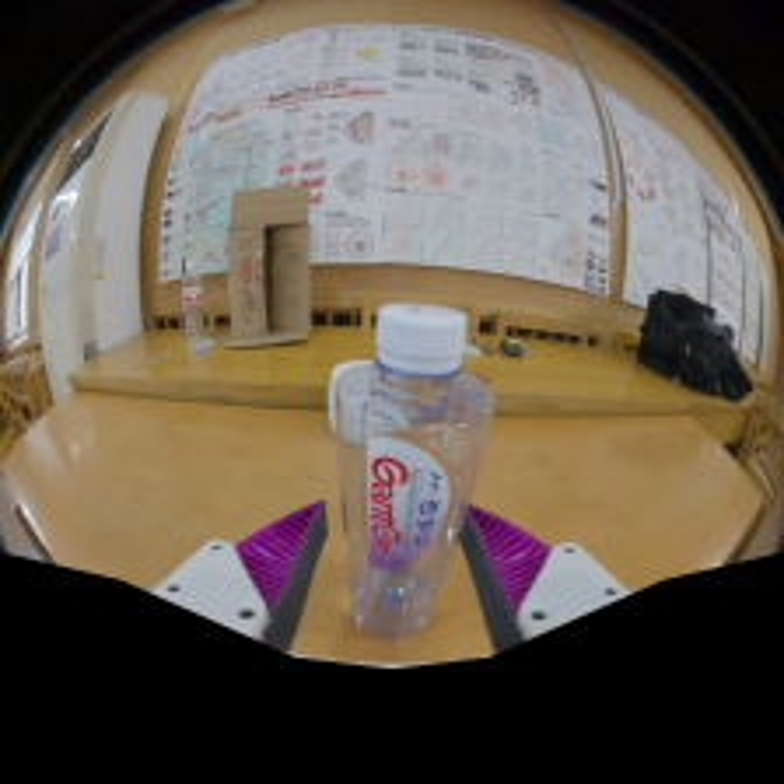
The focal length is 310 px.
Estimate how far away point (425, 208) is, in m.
0.795
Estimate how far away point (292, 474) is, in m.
0.360
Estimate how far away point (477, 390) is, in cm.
11.4
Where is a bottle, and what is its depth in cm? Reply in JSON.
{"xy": [411, 425], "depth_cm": 9.9}
